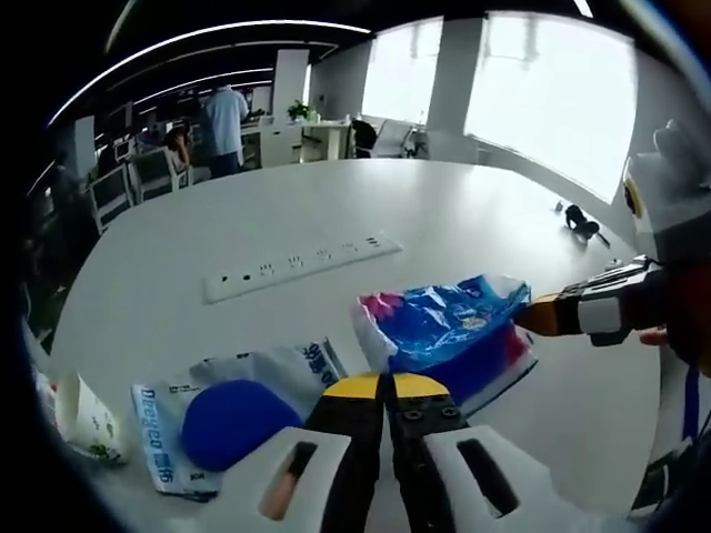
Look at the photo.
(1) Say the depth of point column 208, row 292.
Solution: 24.5 cm
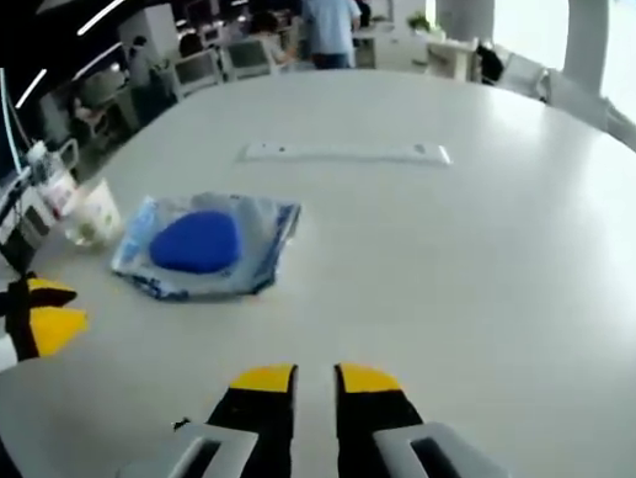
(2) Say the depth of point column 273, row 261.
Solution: 19.9 cm
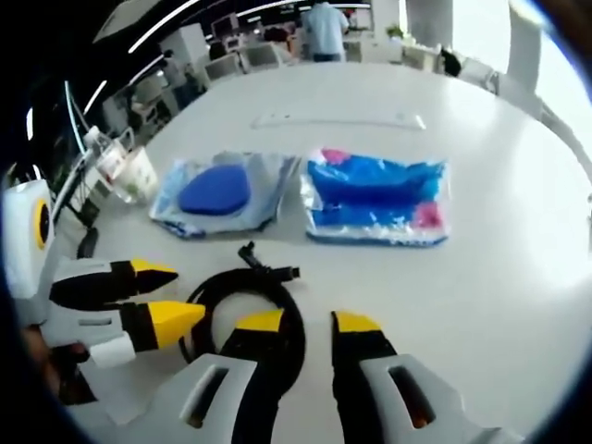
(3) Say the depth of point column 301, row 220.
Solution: 18.7 cm
